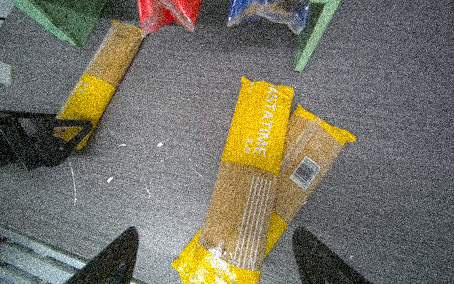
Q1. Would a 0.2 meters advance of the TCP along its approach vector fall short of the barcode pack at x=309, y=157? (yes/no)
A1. no

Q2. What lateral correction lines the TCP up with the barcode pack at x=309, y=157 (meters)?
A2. 0.129 meters to the right

